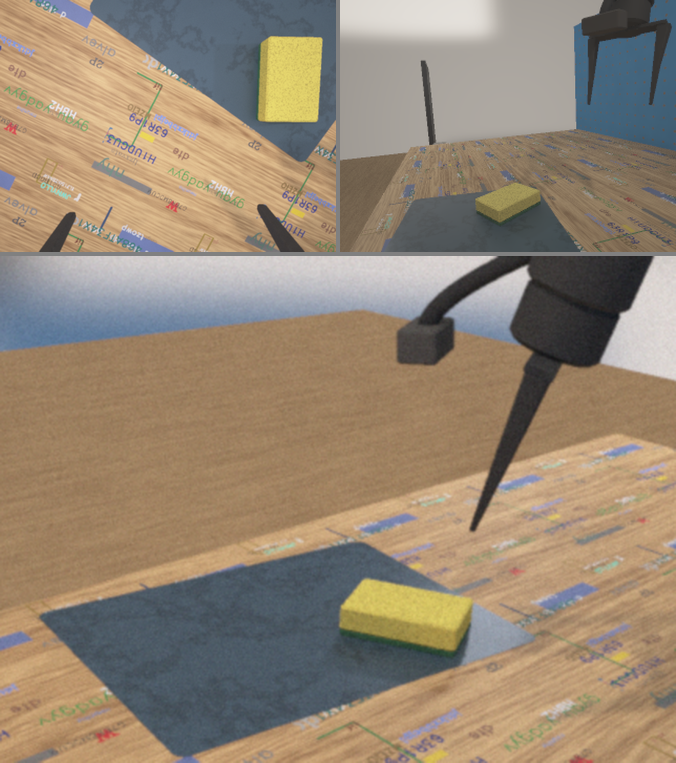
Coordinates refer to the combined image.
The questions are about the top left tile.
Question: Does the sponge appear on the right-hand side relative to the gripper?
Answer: yes

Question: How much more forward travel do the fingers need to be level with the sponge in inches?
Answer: The sponge is 7.4 in ahead.

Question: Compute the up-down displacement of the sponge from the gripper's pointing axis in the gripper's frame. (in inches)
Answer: 1.6 in up.

